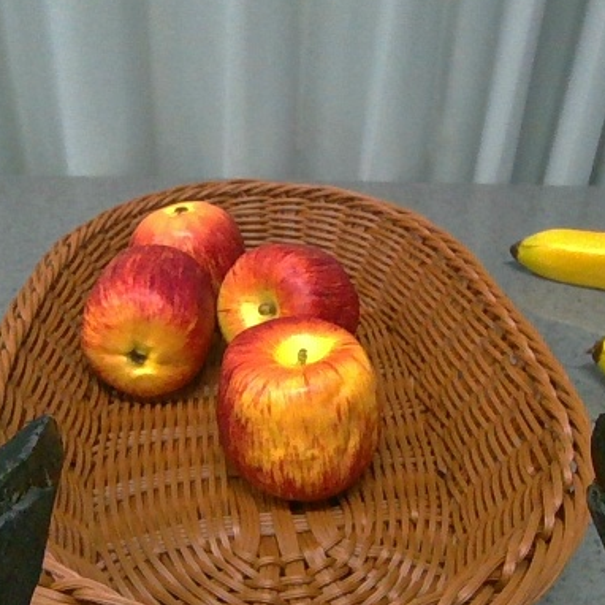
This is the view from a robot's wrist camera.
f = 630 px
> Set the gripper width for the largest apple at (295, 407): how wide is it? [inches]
~2.5 in
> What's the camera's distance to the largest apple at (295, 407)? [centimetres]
~23.8 cm
